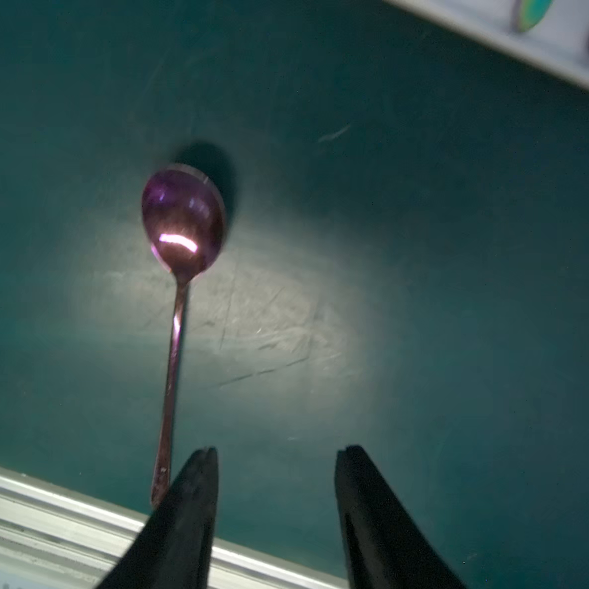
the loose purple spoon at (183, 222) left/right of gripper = left
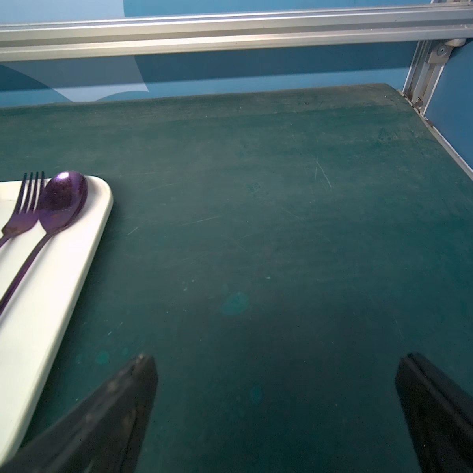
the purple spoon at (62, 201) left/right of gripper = left
